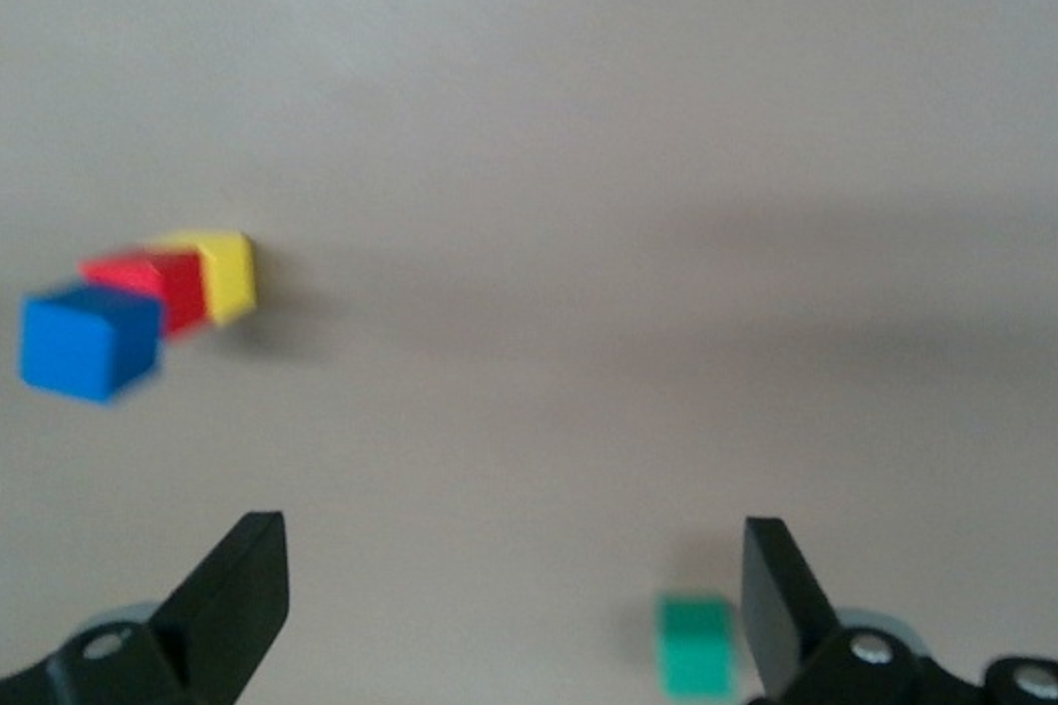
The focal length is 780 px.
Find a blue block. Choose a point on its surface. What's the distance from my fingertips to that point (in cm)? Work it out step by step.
Where the fingertips would meet: at (524, 537), depth ≈ 16.4 cm
Blue block: at (91, 336), depth ≈ 40.9 cm
Forward = object depth - fingertip depth = 40.9 - 16.4 = 24.5 cm
Right of the fingertips ≈ -24.6 cm
Down from the fingertips ≈ -1.6 cm
Distance = sqrt(forward^2 + right^2 + down^2) = sqrt(24.5^2 + (-24.6)^2 + (-1.6)^2) = 34.8 cm
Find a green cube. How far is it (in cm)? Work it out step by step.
Location: (697, 633)
Edge pixels: (659, 647), (731, 647)
Apparent span = 731 - 659 = 72 px
True span ≈ 4.9 cm
Distance from the camera = focal length * true span / apparent span = 780 * 4.9 / 72 = 53.1 cm
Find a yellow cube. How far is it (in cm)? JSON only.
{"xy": [223, 250], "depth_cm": 51.4}
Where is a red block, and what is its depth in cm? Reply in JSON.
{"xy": [165, 276], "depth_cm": 45.5}
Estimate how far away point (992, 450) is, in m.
0.527
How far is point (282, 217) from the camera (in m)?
0.538
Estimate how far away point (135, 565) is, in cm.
61.6
